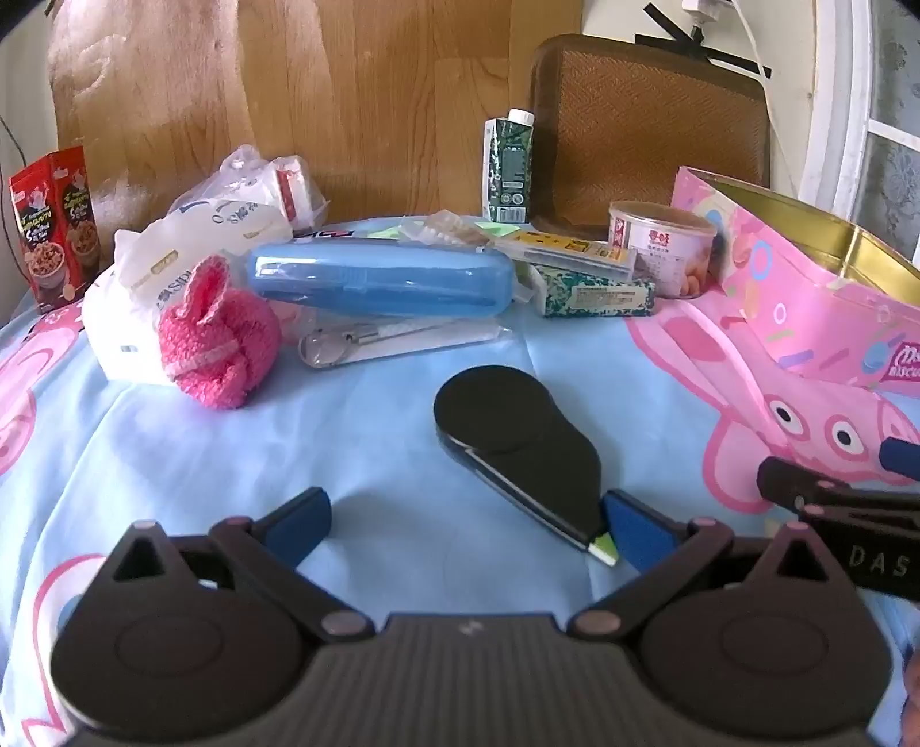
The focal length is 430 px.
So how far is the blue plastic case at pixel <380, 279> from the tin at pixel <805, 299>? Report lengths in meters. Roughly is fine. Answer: 0.22 m
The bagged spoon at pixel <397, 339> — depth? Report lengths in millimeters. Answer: 212 mm
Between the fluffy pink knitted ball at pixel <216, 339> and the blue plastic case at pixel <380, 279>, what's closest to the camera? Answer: The fluffy pink knitted ball
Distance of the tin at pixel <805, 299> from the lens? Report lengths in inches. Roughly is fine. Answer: 7 in
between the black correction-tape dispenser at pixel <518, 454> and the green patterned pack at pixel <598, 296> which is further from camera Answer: The green patterned pack
